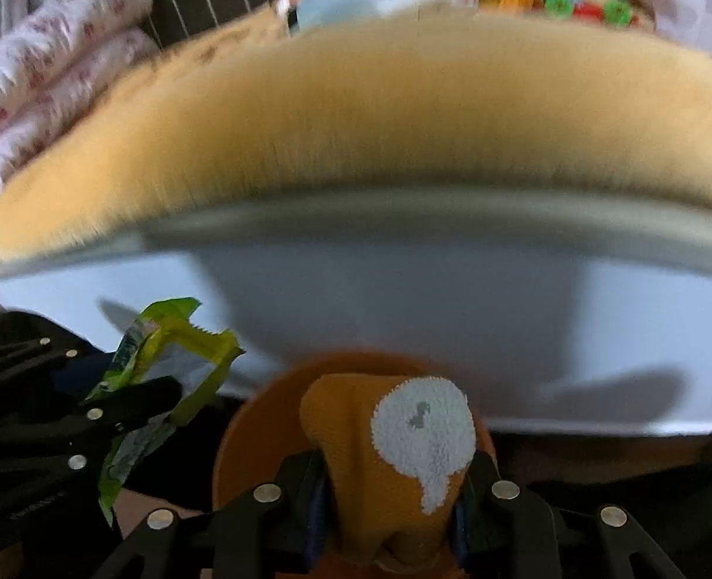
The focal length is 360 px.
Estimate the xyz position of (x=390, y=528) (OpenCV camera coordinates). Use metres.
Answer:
(0.007, 0.057, 0.073)

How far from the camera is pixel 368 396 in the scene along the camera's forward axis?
0.090 meters

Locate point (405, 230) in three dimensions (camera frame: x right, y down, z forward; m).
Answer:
(0.022, -0.027, 0.161)

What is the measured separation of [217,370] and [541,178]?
0.585ft

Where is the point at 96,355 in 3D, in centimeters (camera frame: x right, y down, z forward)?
(-14.3, 3.0, 15.9)

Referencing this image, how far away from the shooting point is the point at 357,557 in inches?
3.09

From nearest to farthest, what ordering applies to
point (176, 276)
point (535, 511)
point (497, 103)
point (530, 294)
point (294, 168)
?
point (535, 511) < point (497, 103) < point (294, 168) < point (530, 294) < point (176, 276)

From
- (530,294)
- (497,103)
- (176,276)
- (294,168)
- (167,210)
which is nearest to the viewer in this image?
(497,103)

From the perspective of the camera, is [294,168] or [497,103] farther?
[294,168]

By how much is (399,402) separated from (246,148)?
11.4 cm

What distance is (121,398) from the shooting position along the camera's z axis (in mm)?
134

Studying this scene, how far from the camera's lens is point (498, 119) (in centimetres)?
10.4

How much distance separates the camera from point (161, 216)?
6.81 inches

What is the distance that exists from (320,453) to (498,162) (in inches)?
4.34

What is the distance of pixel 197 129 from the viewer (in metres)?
0.139

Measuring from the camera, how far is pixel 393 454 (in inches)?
3.08

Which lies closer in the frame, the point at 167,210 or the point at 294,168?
the point at 294,168

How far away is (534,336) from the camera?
24.9 centimetres

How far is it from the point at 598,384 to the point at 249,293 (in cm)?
33.3

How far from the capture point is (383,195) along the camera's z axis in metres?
0.144

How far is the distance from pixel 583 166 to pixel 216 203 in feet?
0.510

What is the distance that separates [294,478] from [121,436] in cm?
11.7

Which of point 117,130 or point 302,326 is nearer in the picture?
point 117,130
